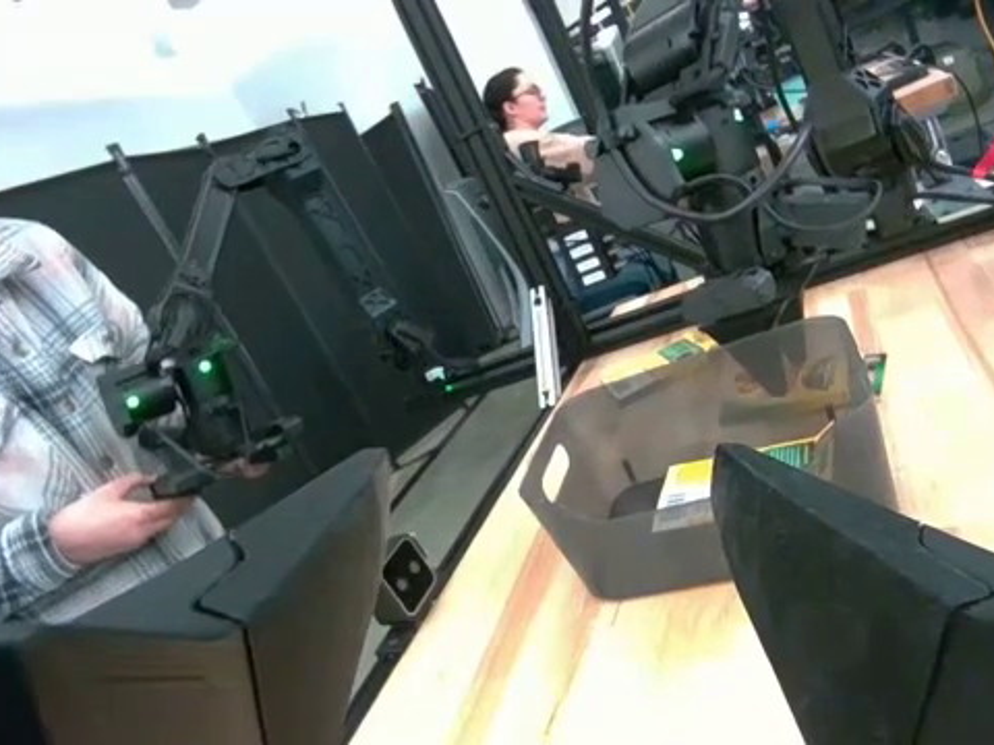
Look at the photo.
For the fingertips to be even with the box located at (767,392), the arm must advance 31cm.
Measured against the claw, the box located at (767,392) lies right.
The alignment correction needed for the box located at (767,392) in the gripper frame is 16cm right and 11cm down.
